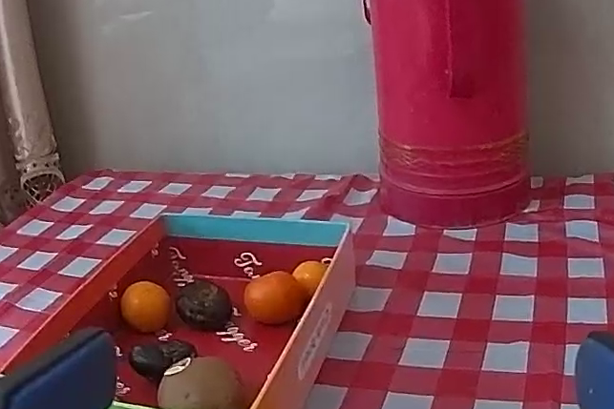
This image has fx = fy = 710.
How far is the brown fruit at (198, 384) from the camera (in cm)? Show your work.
True size ≈ 4.8 cm
Endpoints: (162, 380), (244, 390)
Size in pixels = √((244 − 162)² + (390 − 380)²) = 83 px
Distance = focal length × true size ÷ size in pixels = 710 × 4.8 ÷ 83 = 41.1 cm
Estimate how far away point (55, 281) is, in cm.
60.1
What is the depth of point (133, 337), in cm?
50.5
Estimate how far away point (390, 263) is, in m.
0.596
